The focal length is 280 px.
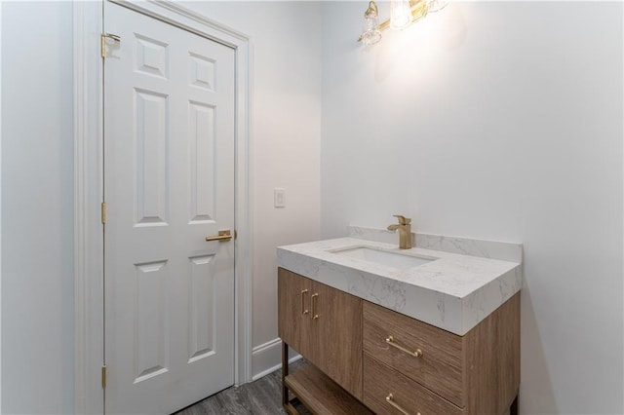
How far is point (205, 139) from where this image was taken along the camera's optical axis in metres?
1.48

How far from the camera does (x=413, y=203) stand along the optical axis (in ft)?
4.64

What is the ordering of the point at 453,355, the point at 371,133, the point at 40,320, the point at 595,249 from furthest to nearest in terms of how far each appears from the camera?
the point at 371,133 > the point at 40,320 > the point at 595,249 > the point at 453,355

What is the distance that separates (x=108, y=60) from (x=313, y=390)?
68.7 inches

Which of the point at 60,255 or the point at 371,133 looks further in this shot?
the point at 371,133

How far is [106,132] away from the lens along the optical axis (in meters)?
1.20

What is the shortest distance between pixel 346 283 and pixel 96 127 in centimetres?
123

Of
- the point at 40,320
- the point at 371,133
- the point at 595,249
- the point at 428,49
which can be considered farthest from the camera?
the point at 371,133

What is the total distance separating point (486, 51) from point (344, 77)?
0.84 m

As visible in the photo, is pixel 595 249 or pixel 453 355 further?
pixel 595 249

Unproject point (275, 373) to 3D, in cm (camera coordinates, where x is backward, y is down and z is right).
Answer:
(-173, 104, -23)

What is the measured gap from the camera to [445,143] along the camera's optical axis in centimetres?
129

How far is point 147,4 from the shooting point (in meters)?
1.28

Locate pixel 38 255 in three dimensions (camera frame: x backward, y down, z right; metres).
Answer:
(-1.08, 0.19, -1.08)

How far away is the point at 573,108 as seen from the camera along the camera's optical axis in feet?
3.08

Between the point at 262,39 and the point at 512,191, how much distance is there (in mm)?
1568

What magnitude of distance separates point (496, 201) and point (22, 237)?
188 cm

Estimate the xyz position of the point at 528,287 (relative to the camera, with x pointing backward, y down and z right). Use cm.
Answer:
(-105, 31, 83)

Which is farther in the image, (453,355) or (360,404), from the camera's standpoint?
(360,404)

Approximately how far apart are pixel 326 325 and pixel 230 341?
0.76 m

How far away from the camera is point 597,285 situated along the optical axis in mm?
909

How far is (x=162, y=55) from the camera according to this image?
1.34 metres

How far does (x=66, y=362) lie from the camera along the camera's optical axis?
1151mm
